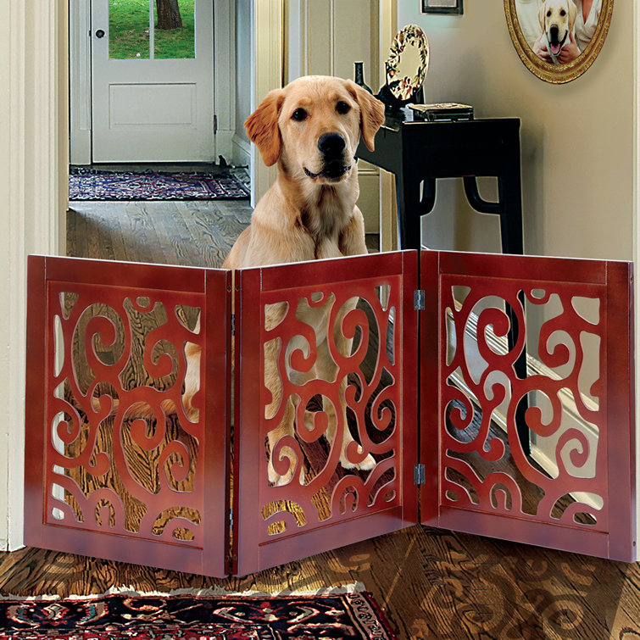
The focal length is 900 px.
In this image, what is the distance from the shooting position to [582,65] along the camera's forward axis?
2.13 metres

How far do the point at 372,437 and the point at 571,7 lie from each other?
124 centimetres

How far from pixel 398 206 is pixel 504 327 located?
0.78m

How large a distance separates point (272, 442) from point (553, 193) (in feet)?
3.31

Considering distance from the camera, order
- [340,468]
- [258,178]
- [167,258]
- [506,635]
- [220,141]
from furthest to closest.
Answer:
[220,141] > [258,178] > [167,258] > [340,468] > [506,635]

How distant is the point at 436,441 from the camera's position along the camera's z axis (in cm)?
192

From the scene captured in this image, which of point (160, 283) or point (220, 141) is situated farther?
point (220, 141)

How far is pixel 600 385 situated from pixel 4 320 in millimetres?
1196

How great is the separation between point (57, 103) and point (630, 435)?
1.33 m

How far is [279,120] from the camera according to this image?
6.72 feet

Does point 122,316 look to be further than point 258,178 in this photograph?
No

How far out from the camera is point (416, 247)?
247 centimetres

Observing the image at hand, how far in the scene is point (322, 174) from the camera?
202 cm

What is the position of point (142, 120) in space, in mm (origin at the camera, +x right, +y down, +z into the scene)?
(-1673, -1881, 8477)

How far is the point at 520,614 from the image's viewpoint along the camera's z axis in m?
1.61

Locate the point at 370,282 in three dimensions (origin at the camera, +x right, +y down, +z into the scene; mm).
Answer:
(105, -77, 1846)

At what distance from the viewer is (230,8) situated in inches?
324

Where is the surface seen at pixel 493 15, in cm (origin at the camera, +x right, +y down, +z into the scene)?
(52, -92, 271)

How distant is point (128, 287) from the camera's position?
171cm

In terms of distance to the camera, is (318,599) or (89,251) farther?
(89,251)

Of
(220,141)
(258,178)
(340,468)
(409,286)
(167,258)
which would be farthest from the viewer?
(220,141)

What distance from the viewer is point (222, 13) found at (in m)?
8.27

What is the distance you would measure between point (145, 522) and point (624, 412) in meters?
0.95
